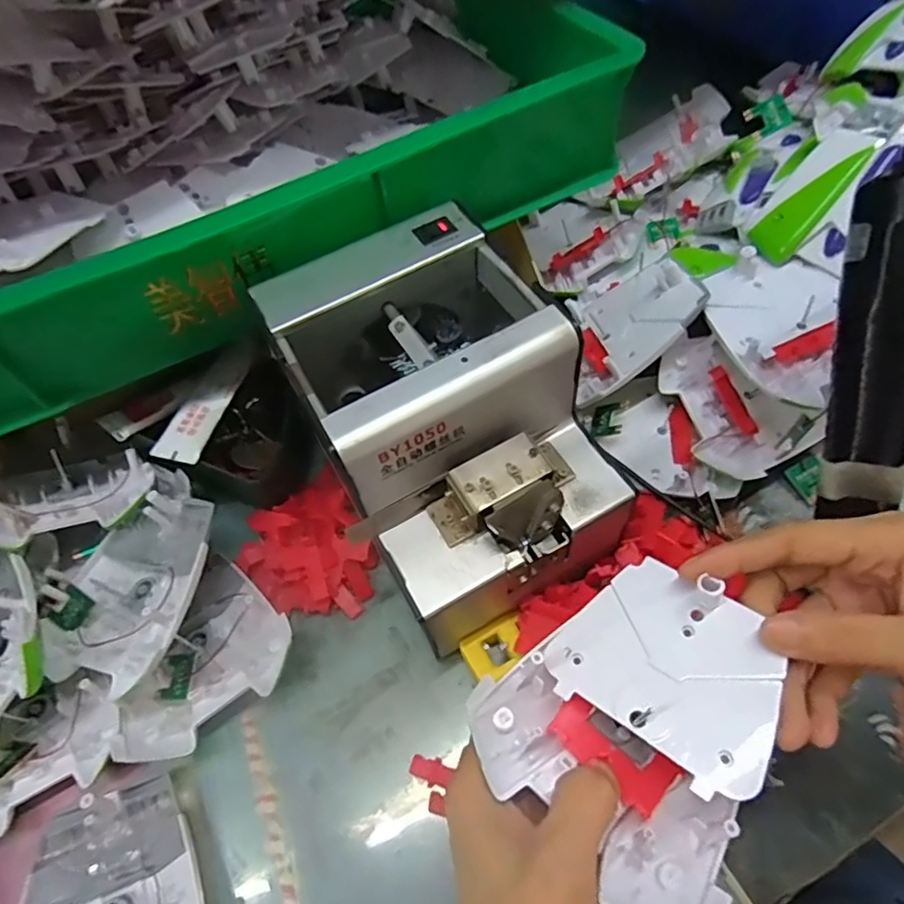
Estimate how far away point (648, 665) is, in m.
0.227
